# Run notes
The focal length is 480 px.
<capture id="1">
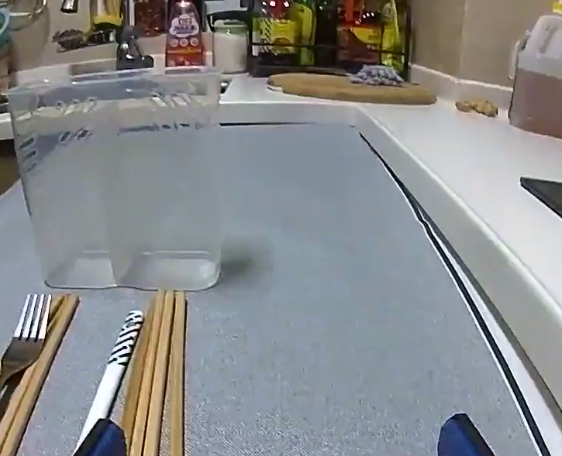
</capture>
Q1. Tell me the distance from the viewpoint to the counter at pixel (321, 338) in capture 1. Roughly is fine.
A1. about 29 centimetres

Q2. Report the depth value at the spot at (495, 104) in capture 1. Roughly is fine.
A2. about 88 centimetres

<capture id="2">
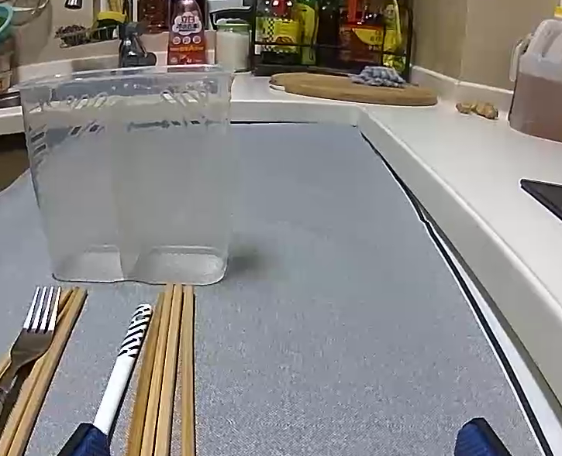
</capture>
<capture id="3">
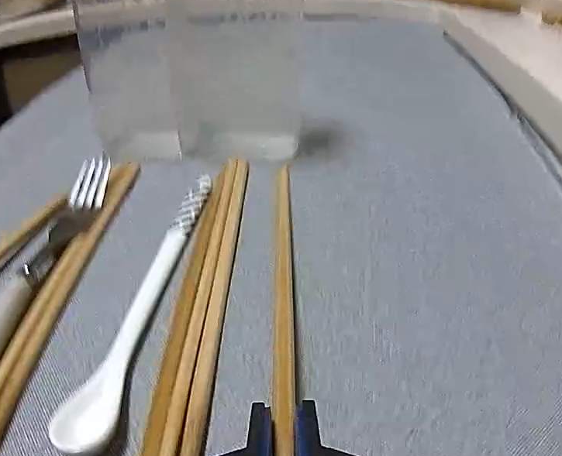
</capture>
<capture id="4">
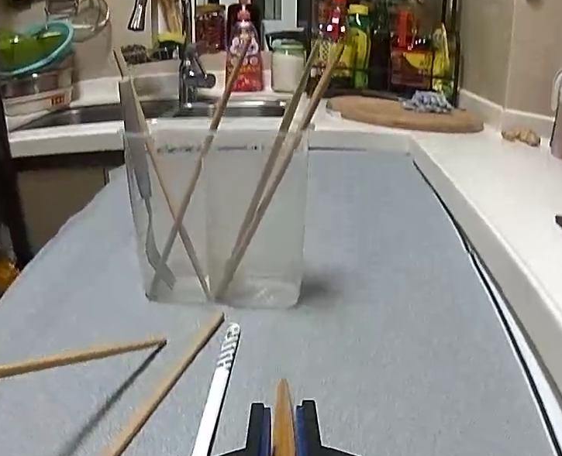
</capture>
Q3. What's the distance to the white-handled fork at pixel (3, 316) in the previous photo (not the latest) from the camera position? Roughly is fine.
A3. about 18 centimetres

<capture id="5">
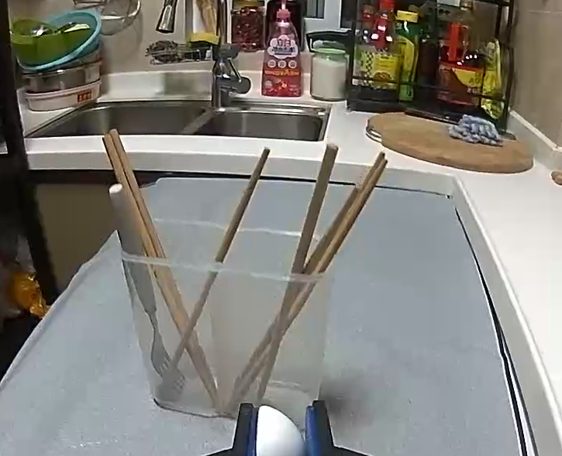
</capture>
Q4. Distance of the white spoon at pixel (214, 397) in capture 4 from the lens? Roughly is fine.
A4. about 29 centimetres

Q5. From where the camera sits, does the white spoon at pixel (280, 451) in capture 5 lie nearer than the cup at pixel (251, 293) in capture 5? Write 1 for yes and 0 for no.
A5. 1

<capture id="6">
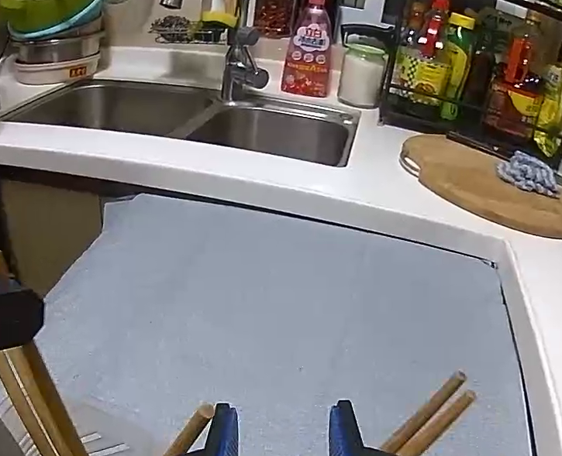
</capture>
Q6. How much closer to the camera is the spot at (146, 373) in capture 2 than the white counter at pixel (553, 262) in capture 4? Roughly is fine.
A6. 13 centimetres

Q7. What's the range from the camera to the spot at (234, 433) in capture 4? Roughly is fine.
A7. about 27 centimetres

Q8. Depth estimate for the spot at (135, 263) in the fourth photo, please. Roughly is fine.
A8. about 48 centimetres

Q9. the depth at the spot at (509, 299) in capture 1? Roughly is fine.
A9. about 27 centimetres

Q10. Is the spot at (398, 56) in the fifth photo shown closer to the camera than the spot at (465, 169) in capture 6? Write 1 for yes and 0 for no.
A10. 0

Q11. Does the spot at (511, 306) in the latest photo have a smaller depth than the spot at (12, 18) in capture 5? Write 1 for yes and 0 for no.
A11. 1

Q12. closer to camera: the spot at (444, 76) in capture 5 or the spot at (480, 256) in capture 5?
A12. the spot at (480, 256) in capture 5

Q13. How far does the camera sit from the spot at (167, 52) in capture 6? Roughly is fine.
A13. about 114 centimetres

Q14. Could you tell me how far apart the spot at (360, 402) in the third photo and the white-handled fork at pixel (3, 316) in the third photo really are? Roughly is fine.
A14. about 15 centimetres

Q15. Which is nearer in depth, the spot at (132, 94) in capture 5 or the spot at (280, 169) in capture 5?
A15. the spot at (280, 169) in capture 5

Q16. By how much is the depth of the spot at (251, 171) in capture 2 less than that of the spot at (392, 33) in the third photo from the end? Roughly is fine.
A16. 63 centimetres

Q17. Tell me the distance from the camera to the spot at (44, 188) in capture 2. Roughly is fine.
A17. about 32 centimetres

